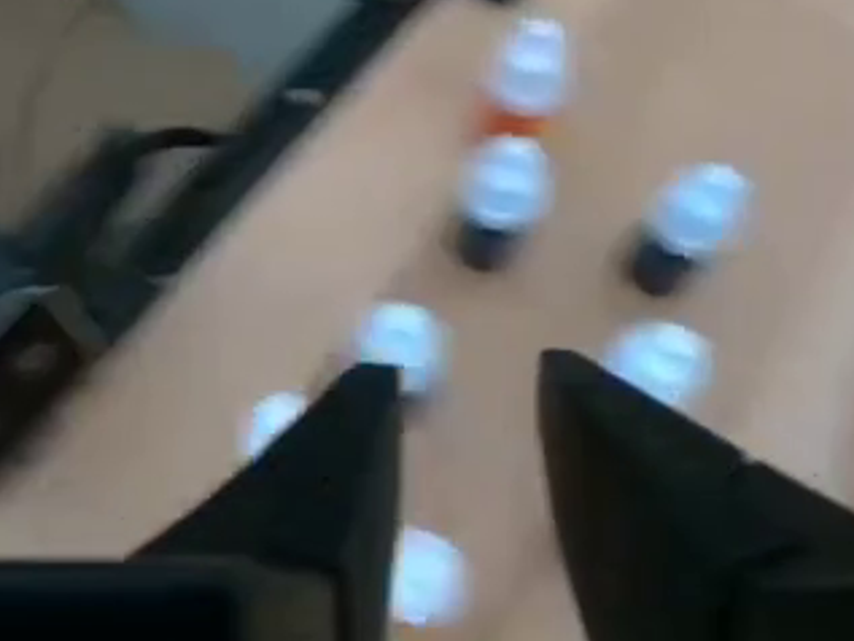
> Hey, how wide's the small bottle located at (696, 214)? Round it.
Roughly 2 centimeters.
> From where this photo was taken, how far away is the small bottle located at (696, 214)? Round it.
Roughly 20 centimeters.
